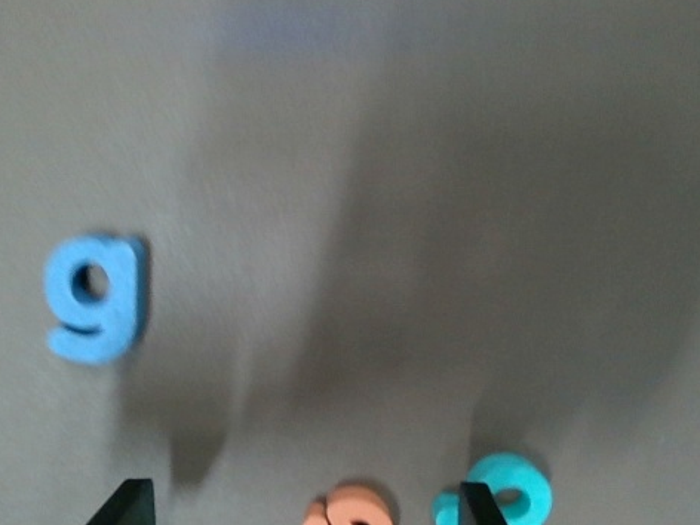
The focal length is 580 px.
In this image, the depth of the spot at 528,448 is roughly 17 centimeters.
The camera is separated from the spot at 588,137 by 16 centimeters.
Relative to the camera, the spot at 378,233 sits at a depth of 16 centimeters.
